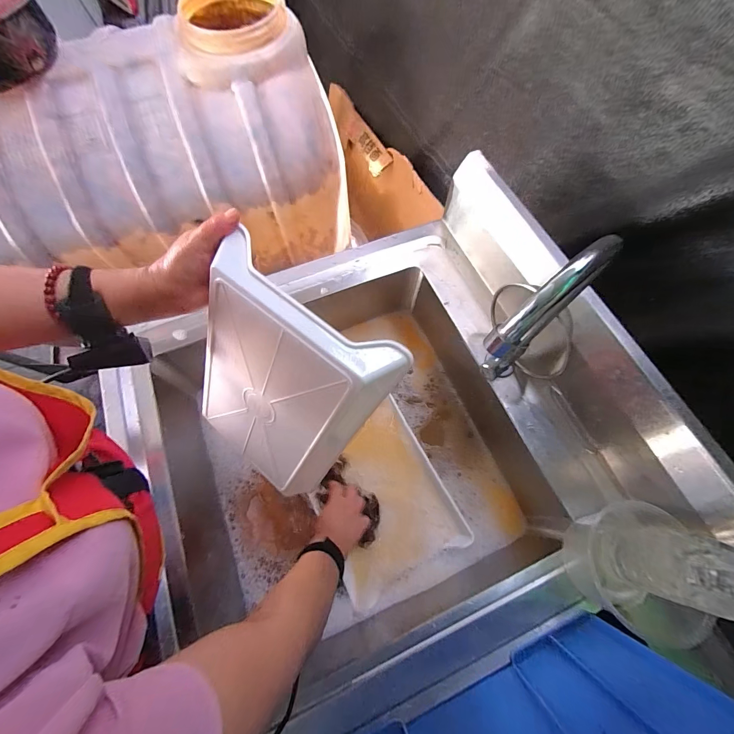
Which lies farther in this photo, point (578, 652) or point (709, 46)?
point (709, 46)

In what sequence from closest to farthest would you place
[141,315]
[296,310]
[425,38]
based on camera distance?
[296,310], [141,315], [425,38]

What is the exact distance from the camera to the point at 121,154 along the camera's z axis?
766 mm

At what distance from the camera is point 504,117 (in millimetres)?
766

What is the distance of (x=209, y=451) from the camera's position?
662 millimetres

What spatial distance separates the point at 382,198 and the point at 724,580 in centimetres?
133.7

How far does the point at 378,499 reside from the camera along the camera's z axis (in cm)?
65.0

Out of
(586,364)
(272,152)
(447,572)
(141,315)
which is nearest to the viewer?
(141,315)

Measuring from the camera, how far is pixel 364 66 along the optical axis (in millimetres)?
1161

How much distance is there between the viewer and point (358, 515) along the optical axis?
601 mm

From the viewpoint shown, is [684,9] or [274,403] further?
[684,9]

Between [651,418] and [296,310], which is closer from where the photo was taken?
[296,310]

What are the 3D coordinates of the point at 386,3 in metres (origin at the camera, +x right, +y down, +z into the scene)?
(0.059, -1.120, 1.018)

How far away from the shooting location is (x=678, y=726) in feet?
0.863

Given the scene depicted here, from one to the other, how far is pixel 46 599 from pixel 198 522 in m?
0.466

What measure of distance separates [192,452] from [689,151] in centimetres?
99.4

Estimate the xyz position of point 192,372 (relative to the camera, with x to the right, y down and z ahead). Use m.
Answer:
(-0.344, 0.011, 0.654)

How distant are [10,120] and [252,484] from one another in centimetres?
97.0

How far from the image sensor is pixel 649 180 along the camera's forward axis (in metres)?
0.559

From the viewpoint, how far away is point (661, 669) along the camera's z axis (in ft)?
1.029

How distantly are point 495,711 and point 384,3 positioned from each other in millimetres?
1632

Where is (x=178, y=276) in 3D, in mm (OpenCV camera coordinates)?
(-192, -92, 335)

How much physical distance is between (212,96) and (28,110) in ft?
1.317
